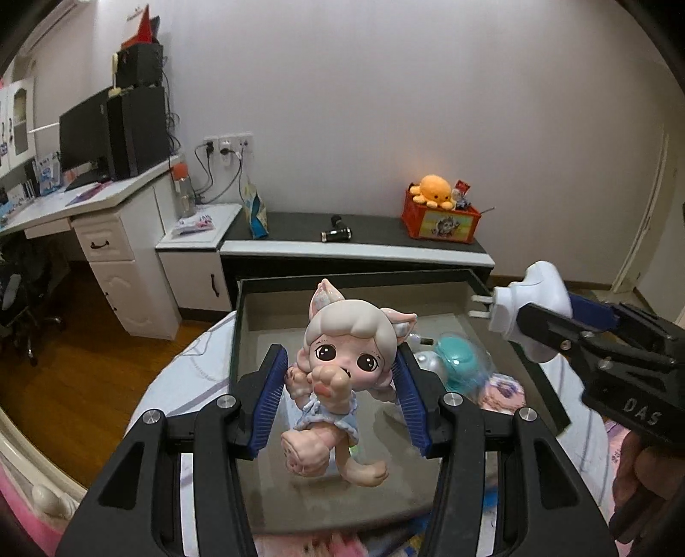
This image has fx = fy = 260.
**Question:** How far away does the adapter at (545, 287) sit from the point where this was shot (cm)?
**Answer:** 12.1 cm

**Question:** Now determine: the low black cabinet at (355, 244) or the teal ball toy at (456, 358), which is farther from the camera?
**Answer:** the low black cabinet

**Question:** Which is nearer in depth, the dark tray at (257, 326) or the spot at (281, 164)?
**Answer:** the dark tray at (257, 326)

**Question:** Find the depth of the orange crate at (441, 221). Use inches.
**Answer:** 42.1 in

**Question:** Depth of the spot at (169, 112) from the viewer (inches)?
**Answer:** 33.8 in

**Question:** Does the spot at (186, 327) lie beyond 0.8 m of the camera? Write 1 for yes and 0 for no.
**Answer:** 1

